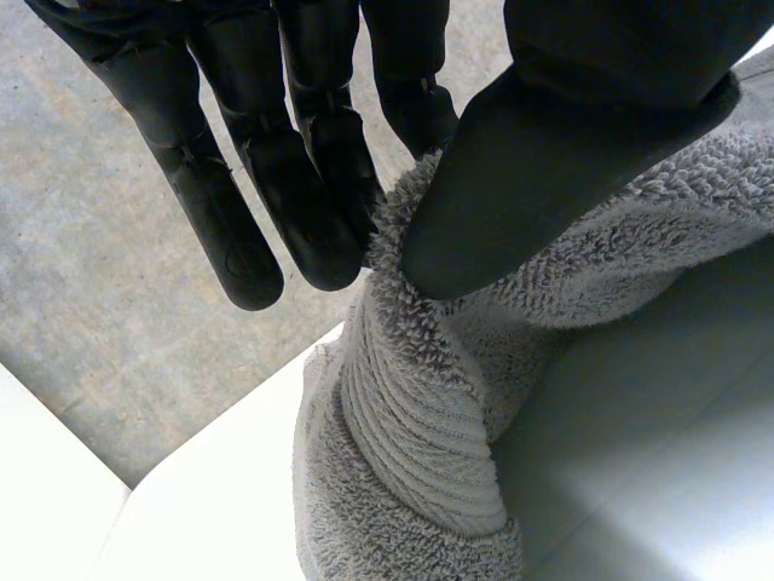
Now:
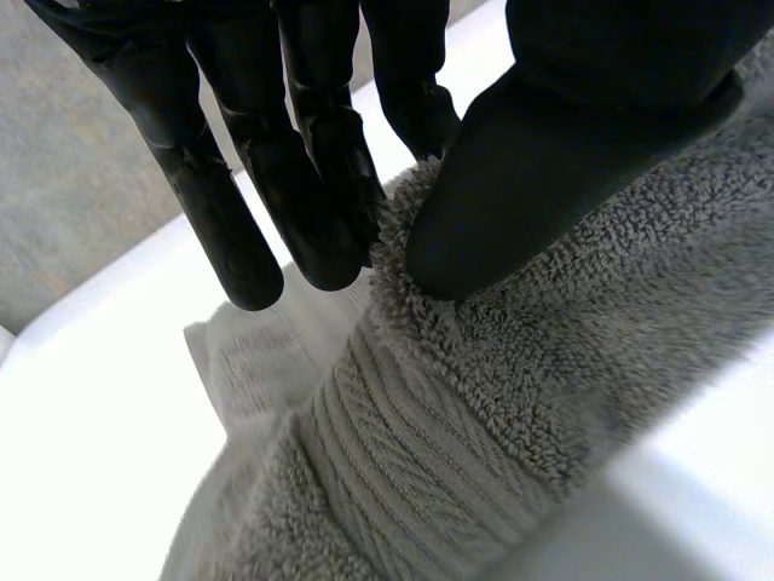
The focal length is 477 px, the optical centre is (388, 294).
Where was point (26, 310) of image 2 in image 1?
[142, 462]
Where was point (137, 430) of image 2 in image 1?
out of view
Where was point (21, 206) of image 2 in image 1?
[149, 363]
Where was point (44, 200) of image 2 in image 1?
[169, 356]
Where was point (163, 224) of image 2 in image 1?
[271, 374]
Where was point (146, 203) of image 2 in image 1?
[257, 355]
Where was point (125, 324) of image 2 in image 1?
[235, 489]
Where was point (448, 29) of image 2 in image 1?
hidden
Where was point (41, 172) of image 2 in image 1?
[169, 331]
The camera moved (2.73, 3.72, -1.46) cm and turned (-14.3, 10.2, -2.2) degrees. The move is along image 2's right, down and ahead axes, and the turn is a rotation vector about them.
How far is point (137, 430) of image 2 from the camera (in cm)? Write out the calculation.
In image 1: out of view, so can't triangulate
Estimated depth ≈ 31.8 cm
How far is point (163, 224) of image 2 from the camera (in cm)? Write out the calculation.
In image 1: (271, 374)
Lens distortion: small
Corrected for the turn = (271, 374) rotated by (14.3, -10.2, 2.2) degrees = (176, 249)
Disparity in y = 249 - 224 = 25 px
Pixels from centre = 249 - 294 = -45 px
Depth = (focal length · move down - pixels from centre · move ahead) / disparity = (477 · 3.72 - (-45) · (-1.46)) / 25 = (1774.44 - 65.7) / 25 = 1708.74 / 25 = 68.3 cm
